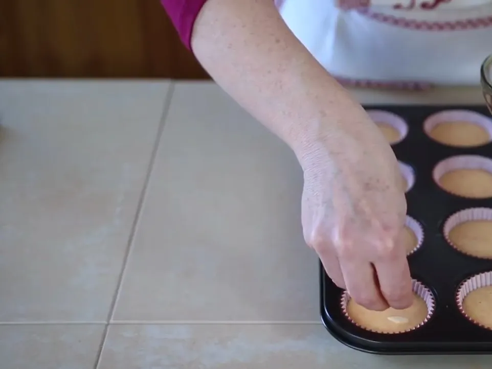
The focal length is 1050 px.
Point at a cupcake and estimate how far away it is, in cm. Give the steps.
Pixel: (392, 314)
Edges: (348, 318), (433, 308)
Size in the image = √((433 - 348)² + (318 - 308)²) = 86 px
Actual size ≈ 6.4 cm
Depth = focal length · actual size / size in the image = 1050 · 6.4 / 86 = 78.1 cm
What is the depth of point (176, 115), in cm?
98.2
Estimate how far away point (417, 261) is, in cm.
80.4
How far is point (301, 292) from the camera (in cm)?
79.3
